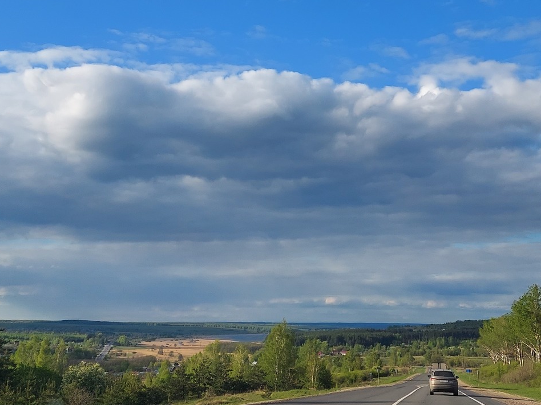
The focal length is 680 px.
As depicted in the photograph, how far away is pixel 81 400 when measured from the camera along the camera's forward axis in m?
33.2

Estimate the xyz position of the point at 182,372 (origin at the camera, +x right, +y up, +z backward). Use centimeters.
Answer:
(-970, -1878, -7841)

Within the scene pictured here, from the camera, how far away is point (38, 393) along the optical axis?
54044 mm

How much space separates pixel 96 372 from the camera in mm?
79712

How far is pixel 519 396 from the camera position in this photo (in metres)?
49.8

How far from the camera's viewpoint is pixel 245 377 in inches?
3059

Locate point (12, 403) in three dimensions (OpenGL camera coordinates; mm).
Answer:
(-14800, -11434, -41056)

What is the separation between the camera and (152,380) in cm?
7512

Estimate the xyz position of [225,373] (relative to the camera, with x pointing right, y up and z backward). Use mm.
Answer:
(-4749, -18200, -75301)

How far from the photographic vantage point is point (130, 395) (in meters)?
50.8

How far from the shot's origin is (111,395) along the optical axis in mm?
48994

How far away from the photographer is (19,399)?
42.1 meters
